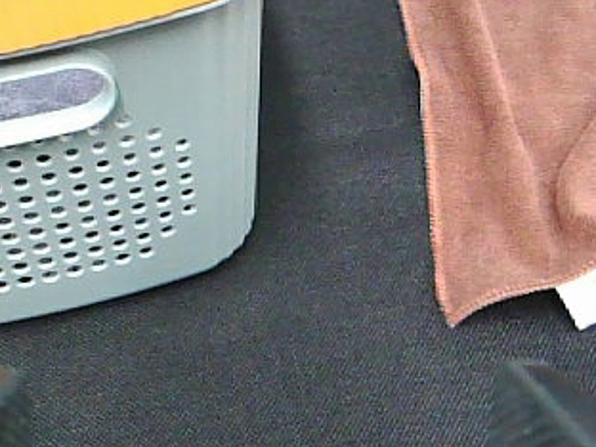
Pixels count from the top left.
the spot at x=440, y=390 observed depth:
39.6 cm
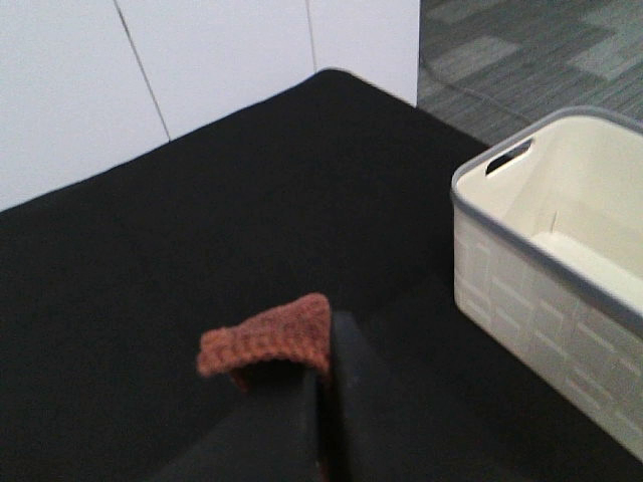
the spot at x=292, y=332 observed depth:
9.5 cm
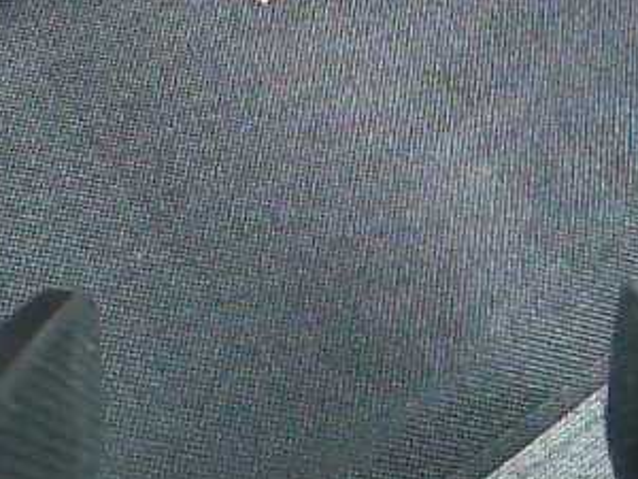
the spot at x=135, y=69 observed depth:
36.1 cm
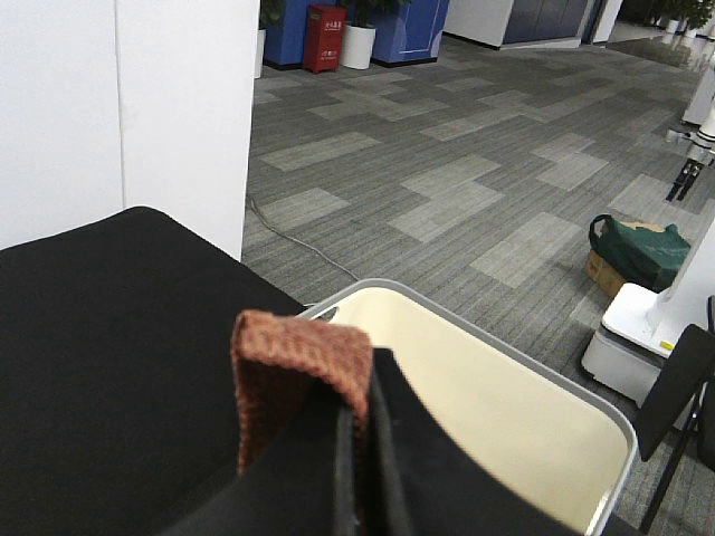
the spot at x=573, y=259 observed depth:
271.4 cm
